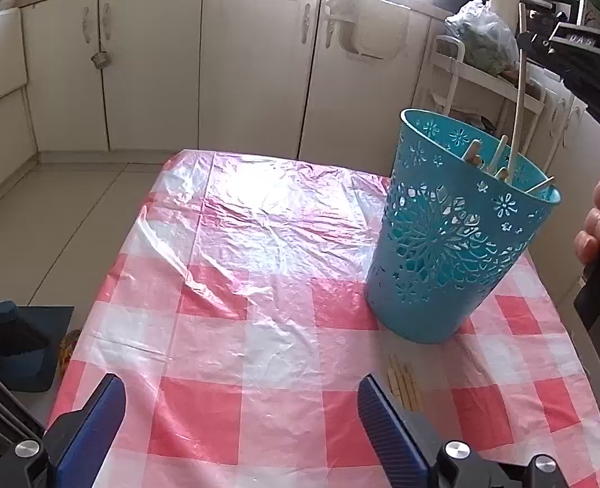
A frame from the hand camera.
viewer distance to the spot at pixel (124, 458): 15 cm
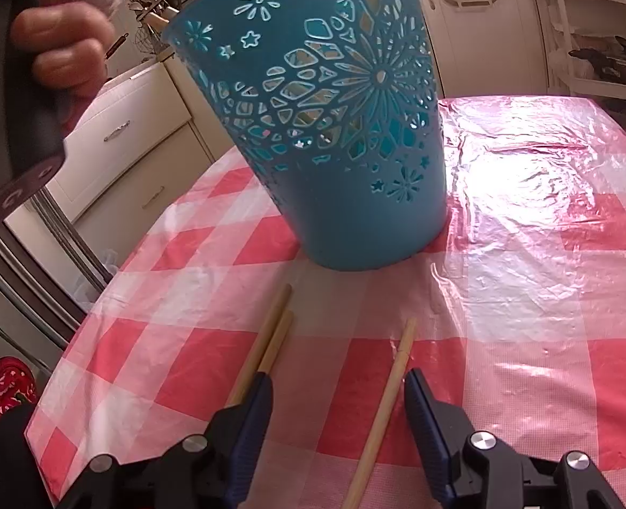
viewer distance to the spot at pixel (385, 483): 9 cm
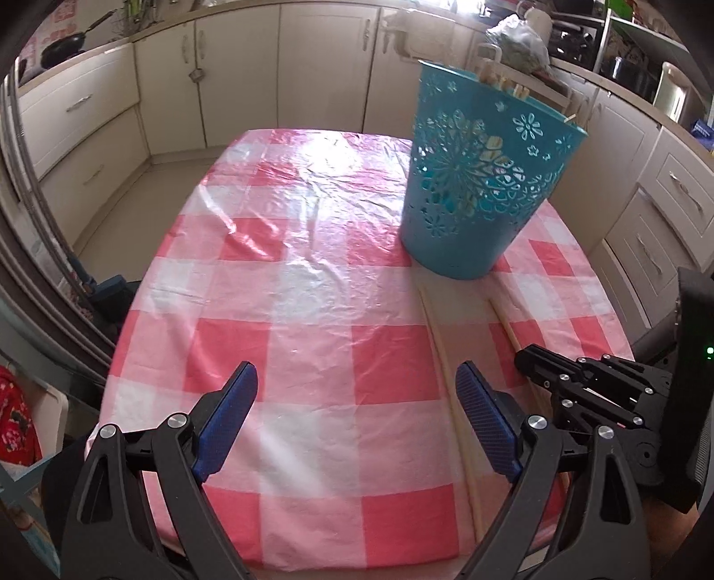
viewer distance to the spot at pixel (278, 518): 11 cm
